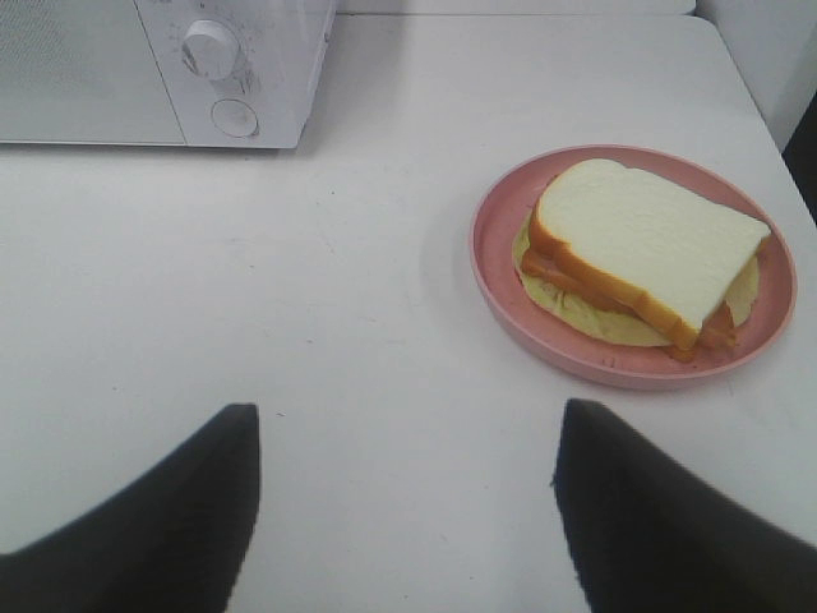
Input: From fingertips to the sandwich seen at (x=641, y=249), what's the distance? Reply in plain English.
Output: That's about 309 mm.
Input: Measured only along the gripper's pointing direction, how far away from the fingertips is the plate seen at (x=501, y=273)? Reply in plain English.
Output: About 308 mm.
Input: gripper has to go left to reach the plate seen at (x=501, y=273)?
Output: no
